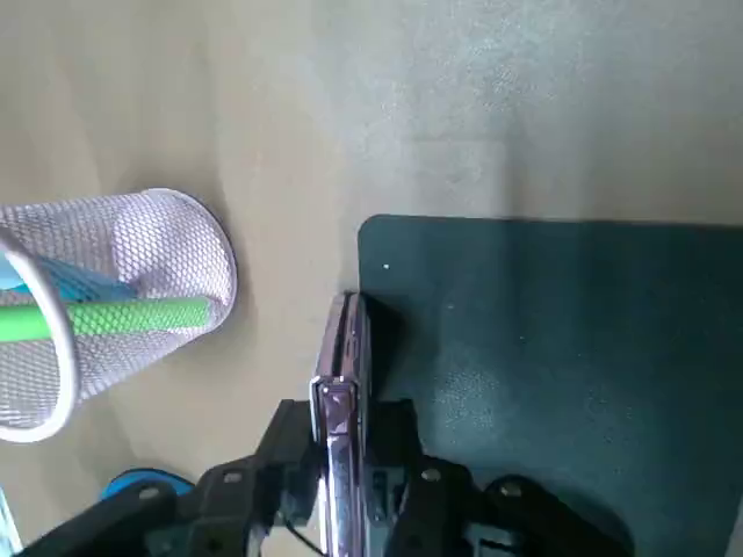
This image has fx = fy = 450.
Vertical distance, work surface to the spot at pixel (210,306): 0.6 inches
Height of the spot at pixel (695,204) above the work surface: 0.0 inches
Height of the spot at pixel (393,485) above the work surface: 3.9 inches
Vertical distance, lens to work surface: 7.3 inches
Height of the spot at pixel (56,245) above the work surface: 2.7 inches
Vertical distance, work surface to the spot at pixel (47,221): 2.7 inches
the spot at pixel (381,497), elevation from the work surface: 3.9 inches
